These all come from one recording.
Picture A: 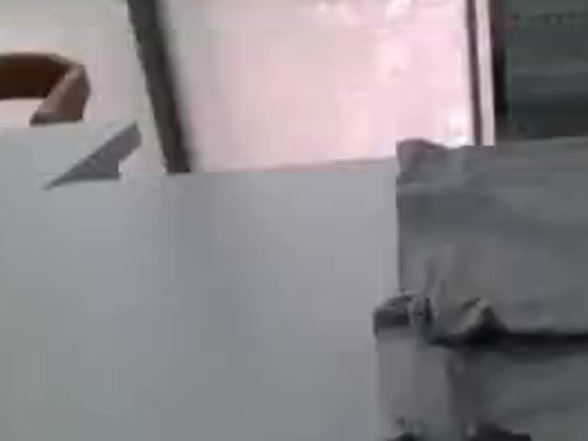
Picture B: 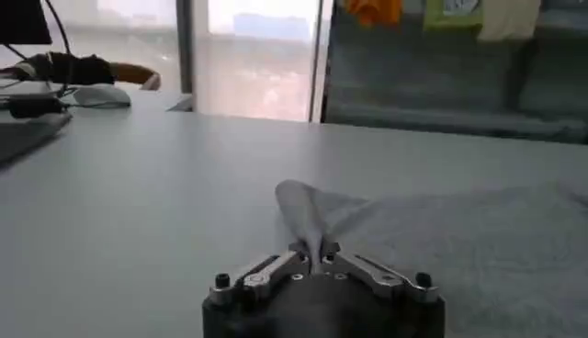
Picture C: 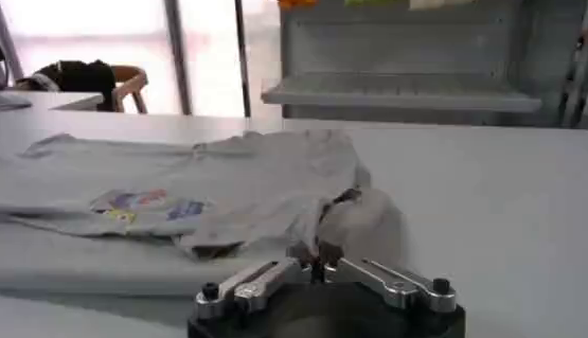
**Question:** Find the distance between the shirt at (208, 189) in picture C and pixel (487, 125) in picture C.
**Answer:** About 138.0 centimeters

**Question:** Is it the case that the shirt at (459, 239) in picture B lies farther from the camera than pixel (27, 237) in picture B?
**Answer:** Yep

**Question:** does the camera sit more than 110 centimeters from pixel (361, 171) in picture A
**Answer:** Nope

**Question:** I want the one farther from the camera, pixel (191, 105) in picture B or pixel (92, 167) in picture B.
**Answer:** Pixel (191, 105) in picture B

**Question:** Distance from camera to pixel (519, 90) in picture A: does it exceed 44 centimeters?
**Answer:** Yep

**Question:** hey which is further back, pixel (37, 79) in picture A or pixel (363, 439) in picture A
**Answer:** Pixel (37, 79) in picture A

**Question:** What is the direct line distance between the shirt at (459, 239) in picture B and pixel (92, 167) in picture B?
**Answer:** About 38.9 centimeters

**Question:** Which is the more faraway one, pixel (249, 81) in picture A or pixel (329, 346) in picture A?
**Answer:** Pixel (249, 81) in picture A

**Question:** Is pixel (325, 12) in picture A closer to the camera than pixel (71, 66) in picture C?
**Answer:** Yep

